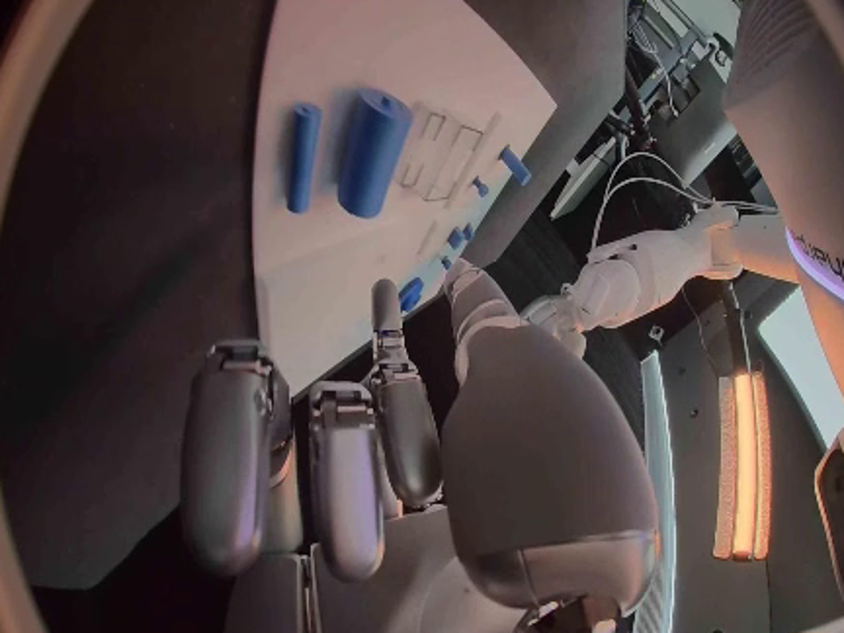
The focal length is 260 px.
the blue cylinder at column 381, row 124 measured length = 6.1 centimeters
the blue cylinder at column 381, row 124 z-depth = 11.4 centimeters
